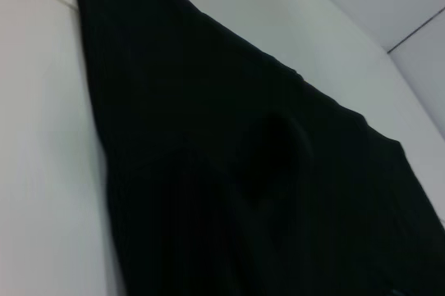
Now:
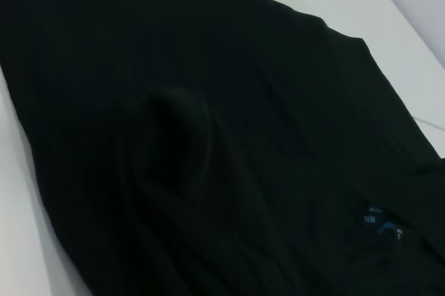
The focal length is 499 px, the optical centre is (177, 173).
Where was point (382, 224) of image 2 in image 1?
out of view
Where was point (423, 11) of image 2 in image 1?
out of view
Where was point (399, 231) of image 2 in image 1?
out of view
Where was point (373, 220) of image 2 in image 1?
out of view
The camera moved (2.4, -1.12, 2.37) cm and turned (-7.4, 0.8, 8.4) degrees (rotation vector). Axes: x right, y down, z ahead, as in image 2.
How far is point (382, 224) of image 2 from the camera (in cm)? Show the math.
Same point in image 1: out of view, so can't triangulate
Depth: about 39.2 cm
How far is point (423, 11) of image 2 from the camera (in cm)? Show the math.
Same point in image 1: out of view, so can't triangulate
Depth: about 97.5 cm
